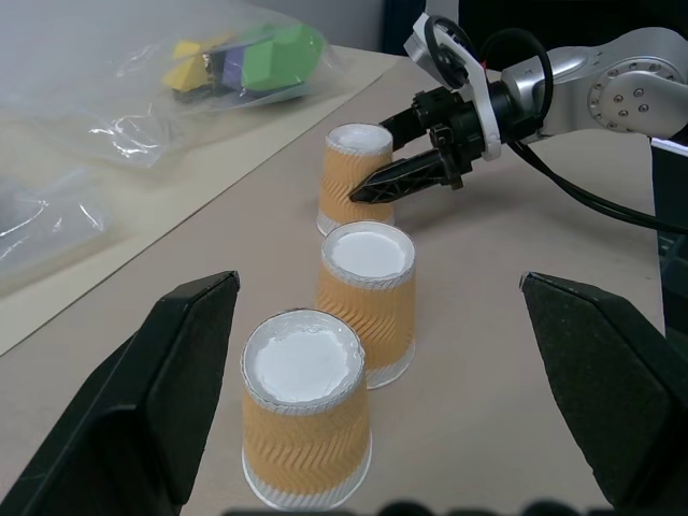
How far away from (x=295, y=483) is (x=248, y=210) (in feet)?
0.843

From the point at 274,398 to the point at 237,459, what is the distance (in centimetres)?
7.9

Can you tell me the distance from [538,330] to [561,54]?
29.4cm

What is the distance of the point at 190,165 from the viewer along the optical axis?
1.472 feet

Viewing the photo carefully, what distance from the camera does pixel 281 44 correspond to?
519 mm

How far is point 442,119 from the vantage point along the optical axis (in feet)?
1.062

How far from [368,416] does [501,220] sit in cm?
24.7

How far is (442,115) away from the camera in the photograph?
1.058 feet

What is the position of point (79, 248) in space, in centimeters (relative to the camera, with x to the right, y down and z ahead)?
(-21.3, -0.9, 34.1)

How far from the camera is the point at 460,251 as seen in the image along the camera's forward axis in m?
0.353

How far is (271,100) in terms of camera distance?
0.542m

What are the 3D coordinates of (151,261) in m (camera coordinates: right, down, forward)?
(-0.152, 0.002, 0.337)

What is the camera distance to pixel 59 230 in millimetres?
336

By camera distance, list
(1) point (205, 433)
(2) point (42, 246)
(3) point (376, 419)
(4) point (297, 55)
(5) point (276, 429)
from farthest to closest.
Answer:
(4) point (297, 55) → (2) point (42, 246) → (3) point (376, 419) → (5) point (276, 429) → (1) point (205, 433)

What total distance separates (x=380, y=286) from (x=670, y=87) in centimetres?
23.5

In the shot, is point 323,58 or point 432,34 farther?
point 323,58

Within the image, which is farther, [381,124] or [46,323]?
[381,124]

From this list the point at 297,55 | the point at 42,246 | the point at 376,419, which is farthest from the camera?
the point at 297,55

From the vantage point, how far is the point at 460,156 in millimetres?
321

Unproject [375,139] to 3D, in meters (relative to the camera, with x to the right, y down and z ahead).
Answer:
(0.025, -0.094, 0.333)

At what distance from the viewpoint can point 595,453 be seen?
76 millimetres

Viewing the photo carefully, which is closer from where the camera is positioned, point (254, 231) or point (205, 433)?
point (205, 433)

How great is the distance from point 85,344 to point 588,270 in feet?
1.220
